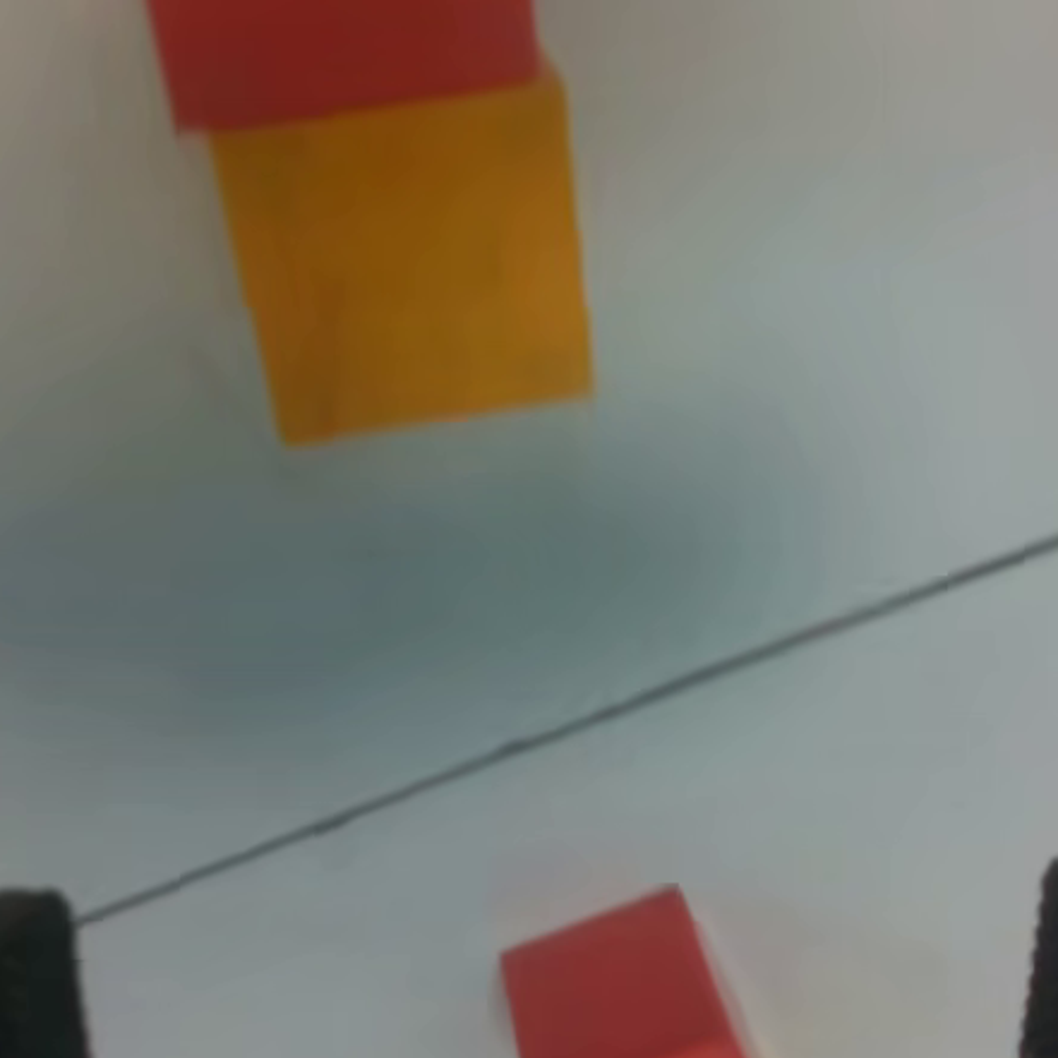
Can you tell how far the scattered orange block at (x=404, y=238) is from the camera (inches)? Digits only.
6.5
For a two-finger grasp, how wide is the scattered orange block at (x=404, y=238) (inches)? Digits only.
1.5
